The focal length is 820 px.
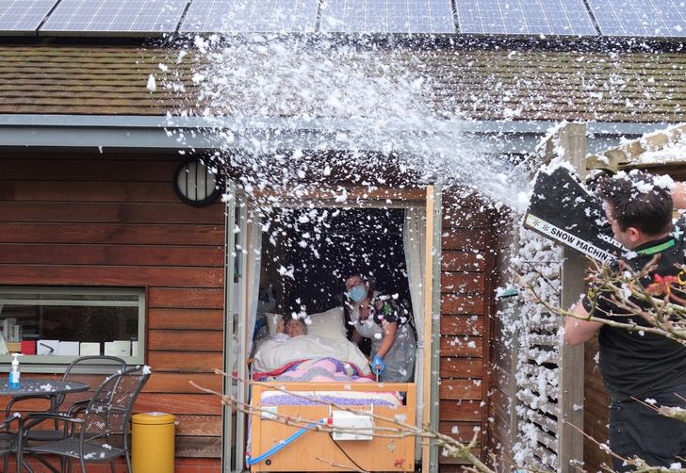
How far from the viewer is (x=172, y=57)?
6.14 metres

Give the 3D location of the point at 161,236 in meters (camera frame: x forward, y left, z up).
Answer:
(6.25, 1.38, 0.00)

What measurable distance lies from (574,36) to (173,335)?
3817mm

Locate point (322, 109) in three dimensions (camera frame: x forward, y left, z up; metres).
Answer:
(5.43, 0.13, 0.84)

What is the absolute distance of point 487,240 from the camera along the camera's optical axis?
6.30 m

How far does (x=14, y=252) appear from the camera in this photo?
6.25 m

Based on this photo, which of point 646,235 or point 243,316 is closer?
point 646,235

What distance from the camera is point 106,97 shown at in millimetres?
5535

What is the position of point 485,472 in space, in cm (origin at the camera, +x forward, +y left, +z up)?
(184, -32, -53)

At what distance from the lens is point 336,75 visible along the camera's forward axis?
5941mm

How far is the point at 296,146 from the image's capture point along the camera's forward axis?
5316 mm

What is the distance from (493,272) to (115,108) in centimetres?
299

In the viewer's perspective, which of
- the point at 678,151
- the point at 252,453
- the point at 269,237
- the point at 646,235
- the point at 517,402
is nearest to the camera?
the point at 646,235

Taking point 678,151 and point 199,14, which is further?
point 199,14

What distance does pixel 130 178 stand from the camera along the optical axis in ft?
20.5

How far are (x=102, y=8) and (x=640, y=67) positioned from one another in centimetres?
426

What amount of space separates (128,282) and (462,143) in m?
2.72

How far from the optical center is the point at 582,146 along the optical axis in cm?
371

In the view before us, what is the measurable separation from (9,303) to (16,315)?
0.10 m

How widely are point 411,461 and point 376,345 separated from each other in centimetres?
148

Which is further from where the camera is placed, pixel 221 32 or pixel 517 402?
pixel 221 32

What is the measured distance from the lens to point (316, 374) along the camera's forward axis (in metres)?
6.57

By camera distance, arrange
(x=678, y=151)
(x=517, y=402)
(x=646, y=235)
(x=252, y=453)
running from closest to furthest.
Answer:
(x=646, y=235) < (x=678, y=151) < (x=517, y=402) < (x=252, y=453)
